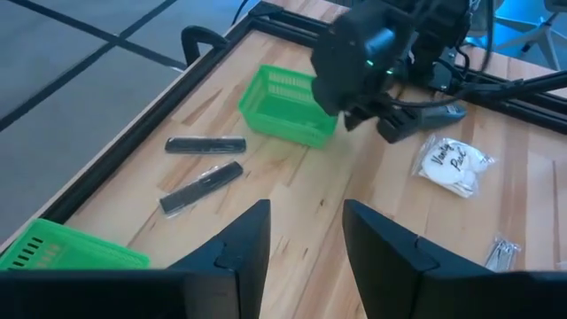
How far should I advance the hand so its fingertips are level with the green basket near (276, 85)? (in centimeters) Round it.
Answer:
43 centimeters
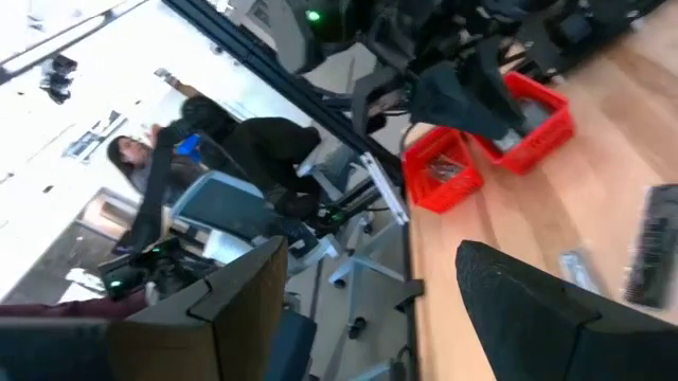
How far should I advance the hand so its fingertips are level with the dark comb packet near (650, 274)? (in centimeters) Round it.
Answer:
17 centimeters
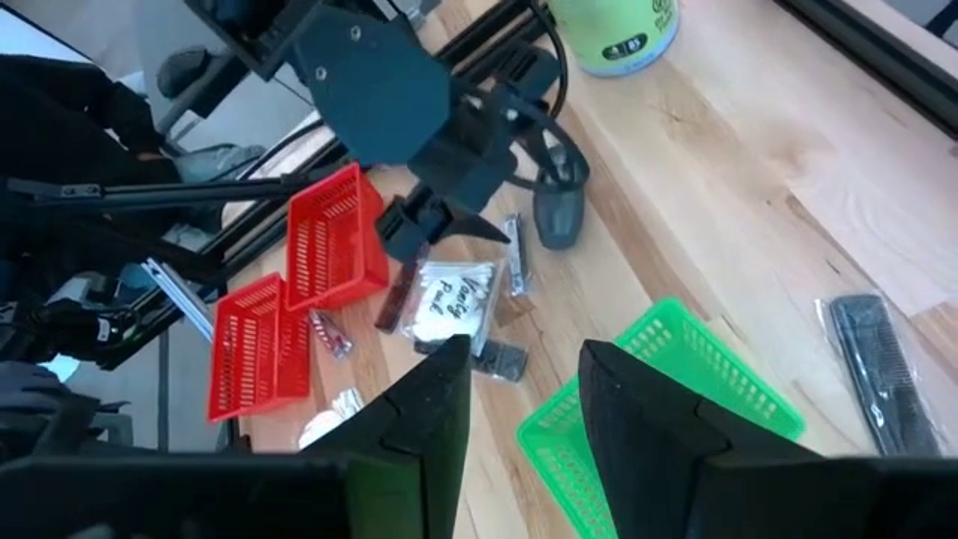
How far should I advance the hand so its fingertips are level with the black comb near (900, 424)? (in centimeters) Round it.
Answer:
15 centimeters
